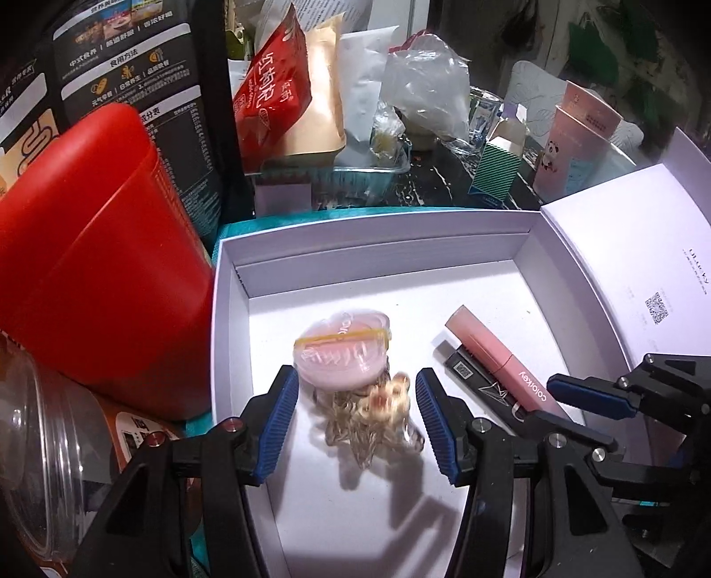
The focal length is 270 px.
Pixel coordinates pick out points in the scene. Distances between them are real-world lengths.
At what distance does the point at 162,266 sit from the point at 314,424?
10.8 centimetres

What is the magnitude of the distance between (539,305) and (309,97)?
23.0 centimetres

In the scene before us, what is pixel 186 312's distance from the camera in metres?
0.099

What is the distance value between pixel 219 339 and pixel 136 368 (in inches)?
1.57

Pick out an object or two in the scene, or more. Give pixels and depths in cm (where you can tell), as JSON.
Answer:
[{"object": "round blush compact", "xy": [341, 354], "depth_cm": 12.0}, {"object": "red canister", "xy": [102, 267]}, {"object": "keychain", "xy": [378, 418], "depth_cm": 10.5}, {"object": "white box", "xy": [378, 231], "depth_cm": 15.5}]

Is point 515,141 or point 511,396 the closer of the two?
point 511,396

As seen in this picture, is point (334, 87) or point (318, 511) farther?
point (334, 87)

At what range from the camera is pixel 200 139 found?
5.35 inches

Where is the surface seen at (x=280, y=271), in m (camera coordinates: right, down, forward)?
(-0.045, -0.018, 0.162)

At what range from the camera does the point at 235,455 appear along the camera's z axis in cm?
6.4

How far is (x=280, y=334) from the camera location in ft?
0.537

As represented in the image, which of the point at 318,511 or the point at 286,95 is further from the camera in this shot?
the point at 286,95

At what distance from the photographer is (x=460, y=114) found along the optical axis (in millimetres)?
203

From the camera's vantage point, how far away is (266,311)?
171 millimetres

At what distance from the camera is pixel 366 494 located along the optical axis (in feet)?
0.386

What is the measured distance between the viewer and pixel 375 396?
0.109 meters

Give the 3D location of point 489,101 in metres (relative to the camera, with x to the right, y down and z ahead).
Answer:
(0.228, -0.337, 0.328)

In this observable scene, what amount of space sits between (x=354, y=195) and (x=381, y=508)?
23.5 cm
